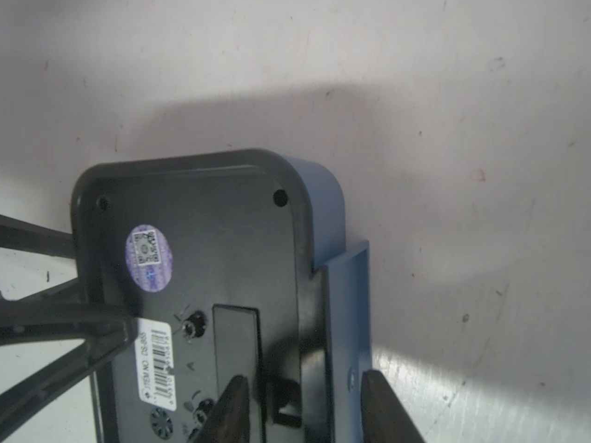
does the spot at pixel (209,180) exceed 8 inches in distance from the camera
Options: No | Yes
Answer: No
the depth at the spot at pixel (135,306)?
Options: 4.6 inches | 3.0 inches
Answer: 4.6 inches
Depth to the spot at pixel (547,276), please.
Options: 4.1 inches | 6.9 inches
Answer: 4.1 inches
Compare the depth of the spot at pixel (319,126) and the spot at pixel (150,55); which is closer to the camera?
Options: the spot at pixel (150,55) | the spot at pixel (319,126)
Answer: the spot at pixel (319,126)
